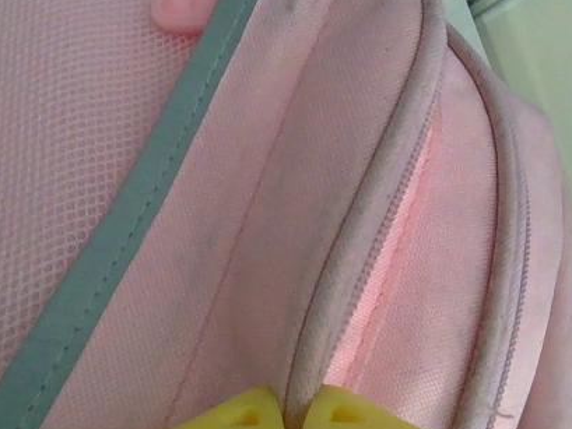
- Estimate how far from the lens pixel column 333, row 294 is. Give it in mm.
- Close to 91 millimetres.
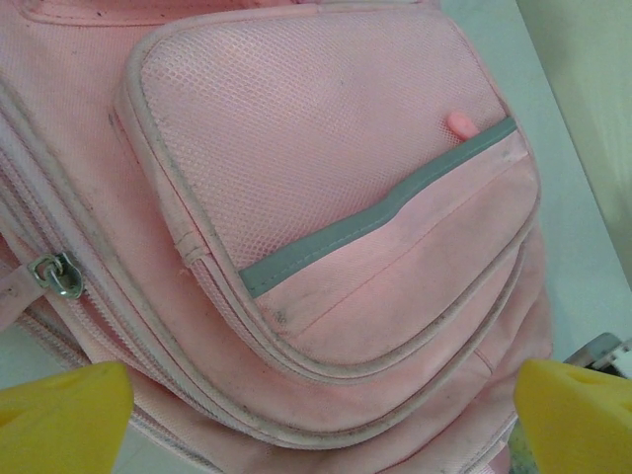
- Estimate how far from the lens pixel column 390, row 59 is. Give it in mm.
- Close to 202 millimetres.
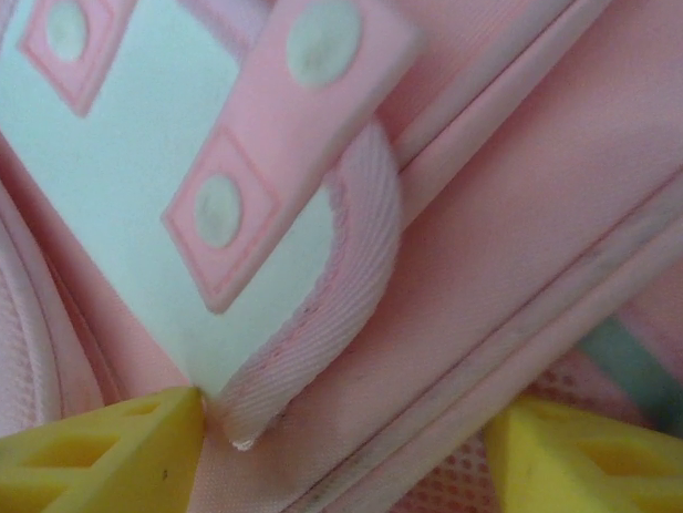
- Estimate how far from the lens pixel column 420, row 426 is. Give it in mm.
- Close to 83 millimetres.
